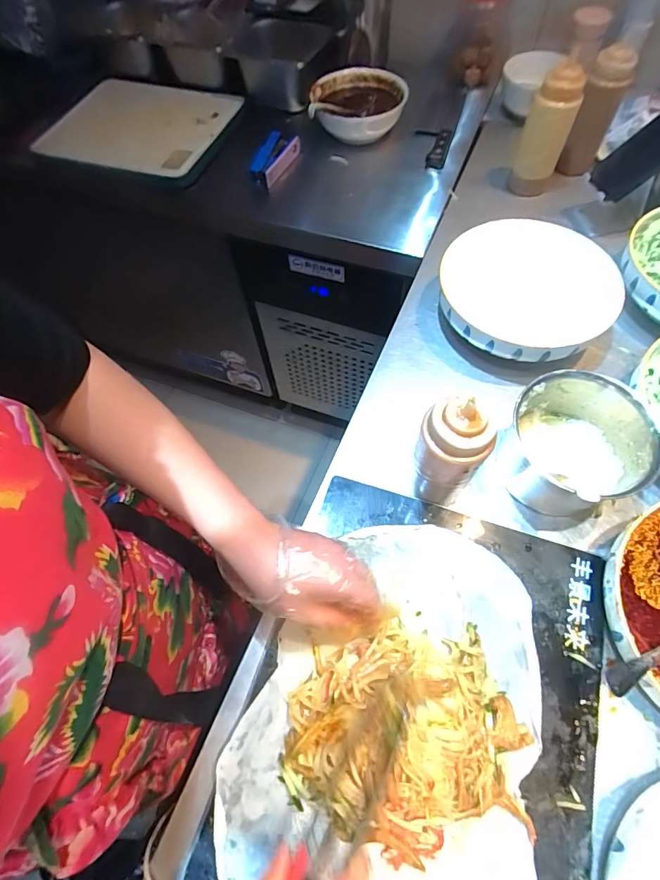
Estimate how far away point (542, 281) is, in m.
0.557
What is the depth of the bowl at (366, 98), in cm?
83.4
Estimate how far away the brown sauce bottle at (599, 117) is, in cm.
70.6
